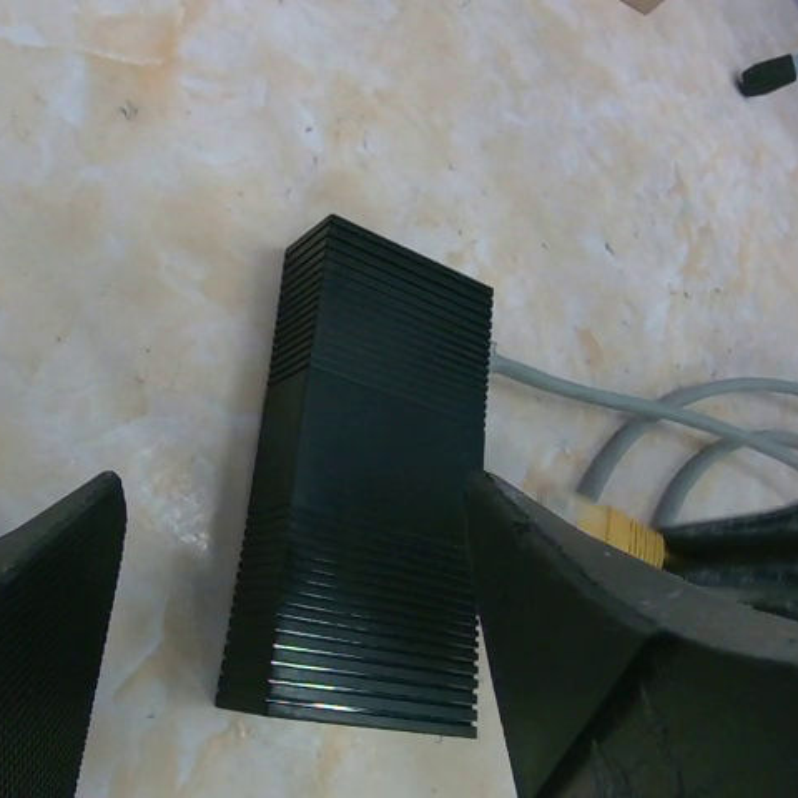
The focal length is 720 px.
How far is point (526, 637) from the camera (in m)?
0.111
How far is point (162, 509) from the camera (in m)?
0.194
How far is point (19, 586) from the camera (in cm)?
9.1
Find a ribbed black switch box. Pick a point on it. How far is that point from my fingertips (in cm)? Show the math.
Where the fingertips would meet: at (296, 492), depth ≈ 14.9 cm
Ribbed black switch box: at (349, 640), depth ≈ 18.1 cm
Ahead = object depth - fingertip depth = 18.1 - 14.9 = 3.2 cm
Right of the fingertips ≈ 1.4 cm
Down from the fingertips ≈ 4.2 cm
Straight-line distance = √(ahead² + right² + down²) = √(3.2² + 1.4² + 4.2²) = 5.5 cm
